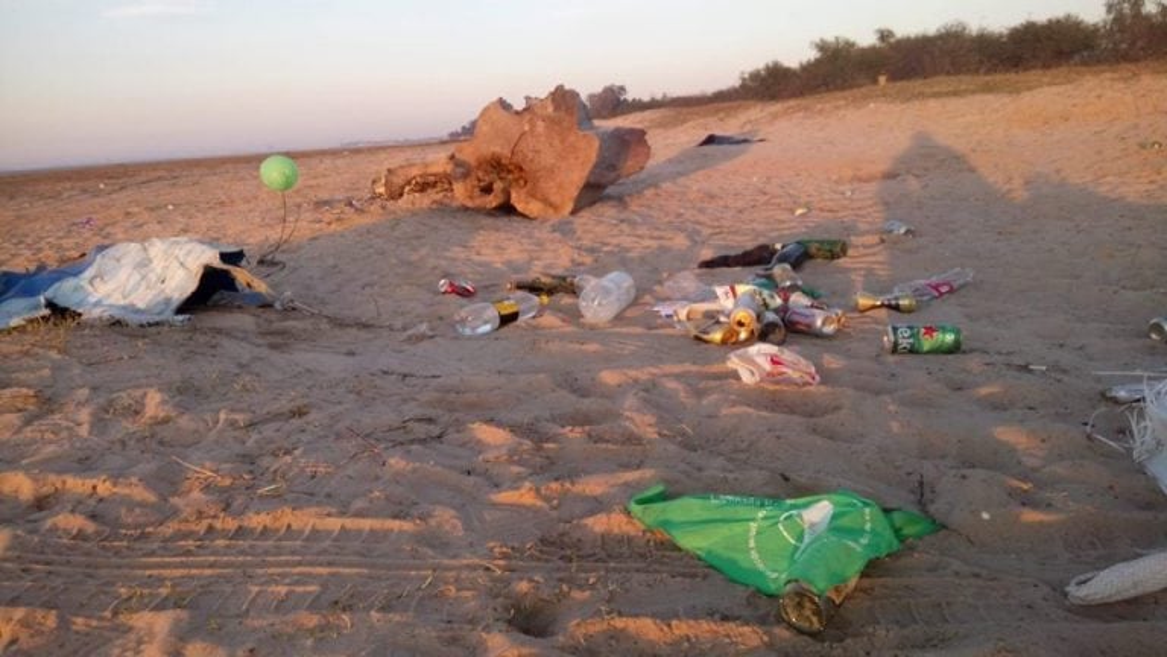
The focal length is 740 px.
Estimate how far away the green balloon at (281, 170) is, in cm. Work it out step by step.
Endpoints: (258, 173), (299, 173)
Physical size: about 32.2 cm
Apparent size = 299 - 258 = 41 px
Distance = focal length * physical size / apparent size = 740 * 32.2 / 41 = 581.2 cm
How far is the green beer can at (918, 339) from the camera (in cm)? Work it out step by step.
Endpoints: (883, 339), (962, 339)
Physical size: about 36.7 cm
Apparent size = 962 - 883 = 79 px
Distance = focal length * physical size / apparent size = 740 * 36.7 / 79 = 343.8 cm
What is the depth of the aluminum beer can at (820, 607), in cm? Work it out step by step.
Endpoints: (780, 593), (855, 588)
Physical size: about 18.4 cm
Apparent size = sqrt((855 - 780)^2 + (593 - 588)^2) = 75 px
Distance = focal length * physical size / apparent size = 740 * 18.4 / 75 = 181.5 cm
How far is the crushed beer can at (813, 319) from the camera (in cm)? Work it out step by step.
Endpoints: (783, 318), (843, 323)
Physical size: about 30.7 cm
Apparent size = sqrt((843 - 783)^2 + (323 - 318)^2) = 60 px
Distance = focal length * physical size / apparent size = 740 * 30.7 / 60 = 378.6 cm
